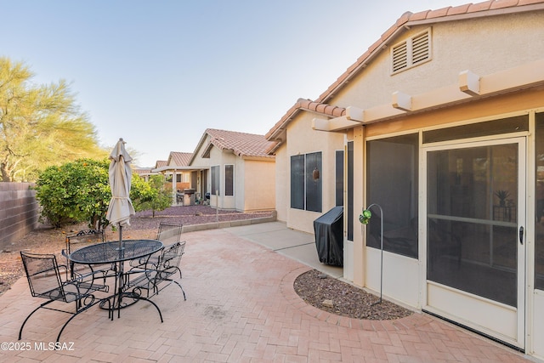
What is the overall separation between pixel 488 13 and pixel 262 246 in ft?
29.9

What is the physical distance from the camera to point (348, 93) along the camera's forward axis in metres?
10.8

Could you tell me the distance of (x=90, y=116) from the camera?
53.7 feet

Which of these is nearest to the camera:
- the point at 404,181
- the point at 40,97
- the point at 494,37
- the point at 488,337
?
the point at 488,337

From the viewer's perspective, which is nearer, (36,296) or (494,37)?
(36,296)

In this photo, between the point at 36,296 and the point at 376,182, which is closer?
the point at 36,296

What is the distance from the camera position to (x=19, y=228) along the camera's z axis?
26.7 feet

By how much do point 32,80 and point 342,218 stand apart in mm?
18548

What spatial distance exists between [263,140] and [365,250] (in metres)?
15.5

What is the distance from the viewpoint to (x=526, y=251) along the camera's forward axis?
9.86 ft

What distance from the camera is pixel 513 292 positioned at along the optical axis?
3.13 metres

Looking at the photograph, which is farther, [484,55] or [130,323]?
[484,55]

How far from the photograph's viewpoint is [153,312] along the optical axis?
405 centimetres

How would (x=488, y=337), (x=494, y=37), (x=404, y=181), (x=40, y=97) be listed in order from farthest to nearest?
1. (x=40, y=97)
2. (x=494, y=37)
3. (x=404, y=181)
4. (x=488, y=337)

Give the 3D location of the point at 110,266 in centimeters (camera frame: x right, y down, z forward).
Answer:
(-390, 205, 595)

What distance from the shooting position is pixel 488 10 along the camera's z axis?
21.6ft

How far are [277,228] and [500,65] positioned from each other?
29.3 feet

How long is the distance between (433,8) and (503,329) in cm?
953

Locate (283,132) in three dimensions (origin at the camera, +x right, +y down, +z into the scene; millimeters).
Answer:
(540, -2319, 11641)

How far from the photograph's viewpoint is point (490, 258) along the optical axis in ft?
10.9

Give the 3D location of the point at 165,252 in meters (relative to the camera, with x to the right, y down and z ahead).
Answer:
(-2.01, 1.33, 4.66)

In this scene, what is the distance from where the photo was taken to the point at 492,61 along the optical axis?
6.87 metres

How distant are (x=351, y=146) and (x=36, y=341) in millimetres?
5939
